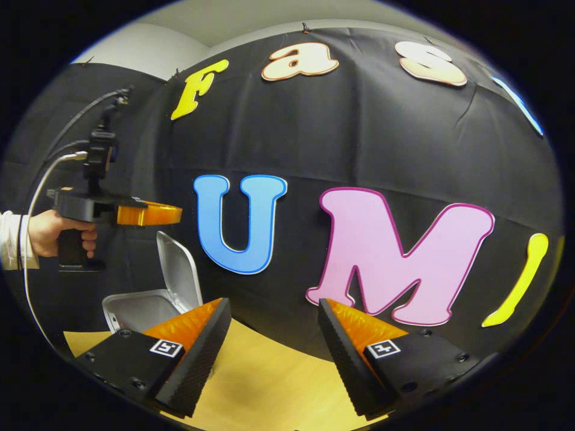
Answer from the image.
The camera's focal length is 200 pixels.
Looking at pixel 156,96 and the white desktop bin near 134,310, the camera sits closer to the white desktop bin near 134,310.
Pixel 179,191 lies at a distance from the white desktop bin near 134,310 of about 520 mm.
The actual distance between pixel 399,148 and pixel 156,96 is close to 1177 mm.
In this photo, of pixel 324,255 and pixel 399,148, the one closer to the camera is pixel 399,148.
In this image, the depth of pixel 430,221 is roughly 283 mm.
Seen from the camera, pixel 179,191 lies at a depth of 659 mm.
